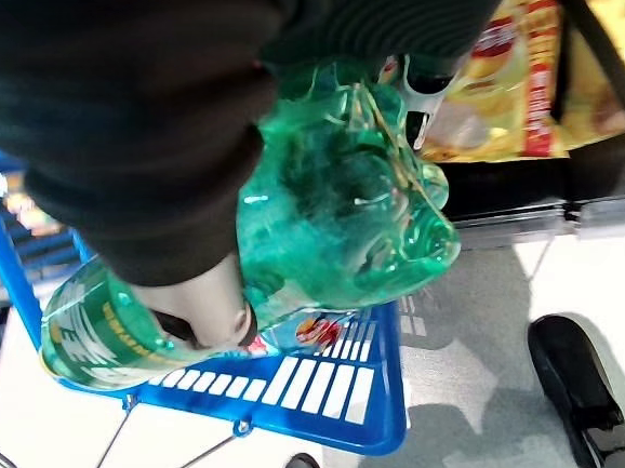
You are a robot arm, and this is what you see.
Where along the depth axis is pixel x=539, y=238, counting from the camera (inches)? Digits only.
21.6

What's the distance to pixel x=557, y=358 from the camera position (inches)? Digits only.
20.5

How much distance separates the camera from pixel x=60, y=221 (inches)? Digits only.
2.3

How far from the camera would you say pixel x=353, y=24 is (inches)? Digits only.
3.2

Distance between pixel x=60, y=221 and pixel x=402, y=38 please
[inches] Digits only.
3.4

